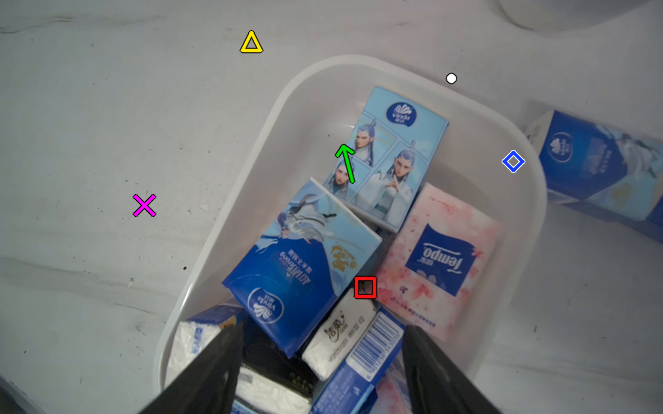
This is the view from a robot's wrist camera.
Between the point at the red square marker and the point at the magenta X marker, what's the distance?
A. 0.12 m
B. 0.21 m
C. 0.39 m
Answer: B.
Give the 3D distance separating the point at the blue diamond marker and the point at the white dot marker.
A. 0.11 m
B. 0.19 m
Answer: A.
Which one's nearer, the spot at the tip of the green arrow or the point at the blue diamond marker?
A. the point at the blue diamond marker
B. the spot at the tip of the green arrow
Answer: A.
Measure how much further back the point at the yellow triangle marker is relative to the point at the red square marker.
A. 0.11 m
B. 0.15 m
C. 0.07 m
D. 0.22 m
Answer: C.
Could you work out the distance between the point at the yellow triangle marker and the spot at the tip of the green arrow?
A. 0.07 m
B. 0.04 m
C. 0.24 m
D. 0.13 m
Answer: D.
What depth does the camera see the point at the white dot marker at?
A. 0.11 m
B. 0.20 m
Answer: B.
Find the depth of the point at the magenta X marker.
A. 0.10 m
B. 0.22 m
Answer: B.
